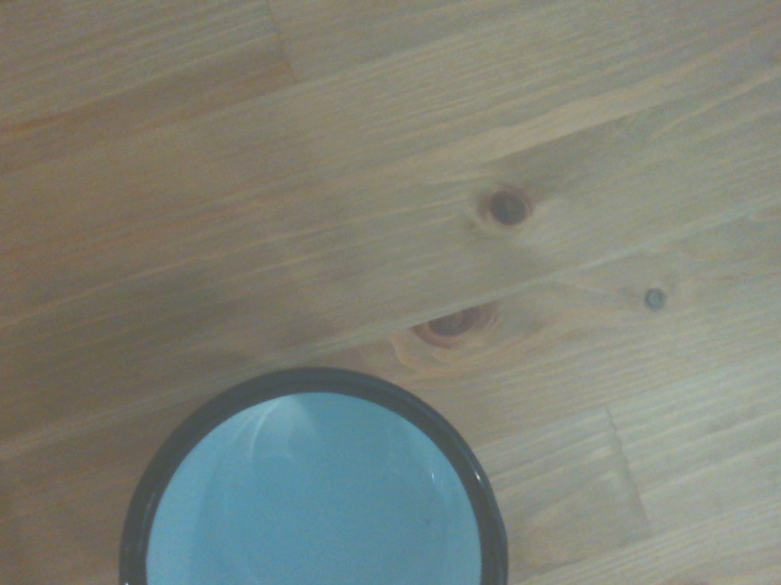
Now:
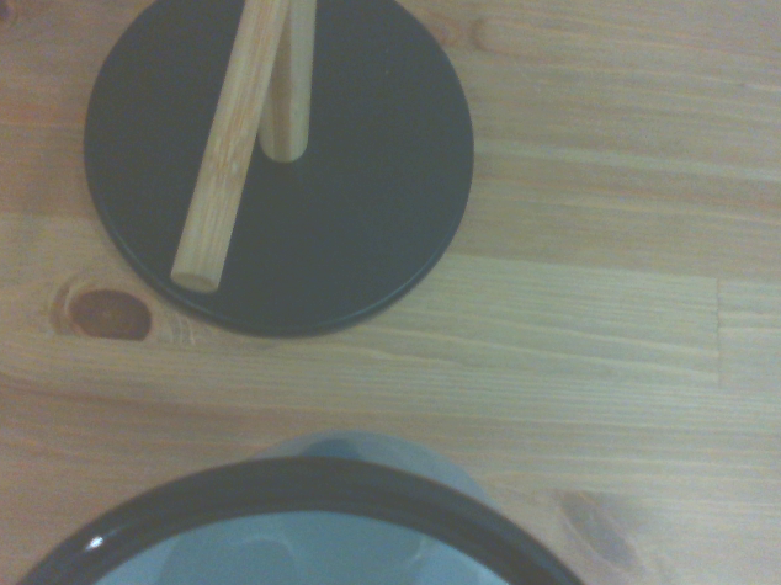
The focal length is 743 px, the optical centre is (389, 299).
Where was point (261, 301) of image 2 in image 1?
out of view
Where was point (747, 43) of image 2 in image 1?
[187, 200]
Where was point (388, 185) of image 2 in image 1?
out of view
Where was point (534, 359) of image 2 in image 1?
out of view
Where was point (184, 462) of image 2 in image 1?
out of view
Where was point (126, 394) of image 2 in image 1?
out of view
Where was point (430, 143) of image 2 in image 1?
out of view
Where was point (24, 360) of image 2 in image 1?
out of view
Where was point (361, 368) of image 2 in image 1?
out of view
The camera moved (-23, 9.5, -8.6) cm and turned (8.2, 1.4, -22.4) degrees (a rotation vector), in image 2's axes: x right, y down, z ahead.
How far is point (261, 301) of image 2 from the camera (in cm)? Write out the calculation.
Same point in image 1: out of view, so can't triangulate
Depth by eye ≈ 29.3 cm
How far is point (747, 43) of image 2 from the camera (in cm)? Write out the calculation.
Same point in image 1: (187, 200)
Lens distortion: small
With the camera's turn undone = (187, 200) rotated by (-8.2, -1.4, 22.4) degrees = (203, 232)
Shift in x = 203 − 747 = -544 px
Pixels from centre = 203 − 389 = -186 px
Depth = (focal length × move right − pixels from centre × move ahead) ÷ shift = (743 × (-23) − (-186) × (-8.6)) ÷ (-544) = (-17089 − 1599.6) ÷ (-544) = -18688.6 ÷ (-544) = 34.4 cm
